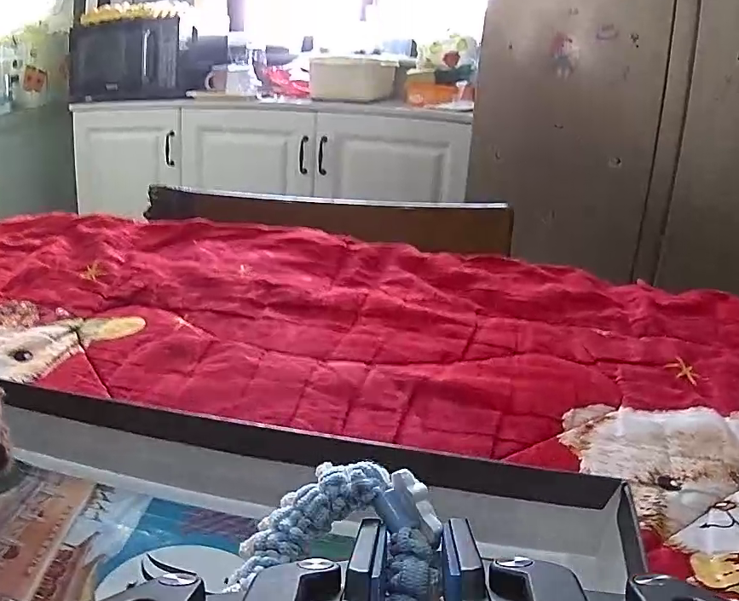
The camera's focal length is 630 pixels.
Find the real distance, not the image one, between the point at column 401, row 30 and the point at column 557, row 195.
1.00m
For my depth test, please say which of the point at column 493, row 49 and the point at column 28, row 543 is the farther object.
The point at column 493, row 49
How far is the point at column 664, row 228 from me, looking through this camera?
1.25m
What depth does the camera see the point at column 557, row 195 at?
1.30m
camera to the point at column 401, row 30 distance pls
1.97m
the point at column 326, row 295 or the point at column 19, row 209 nearer to camera
The point at column 326, row 295
Based on this photo, what's the distance between the point at column 28, row 543 and the point at column 664, row 228?
1.31m
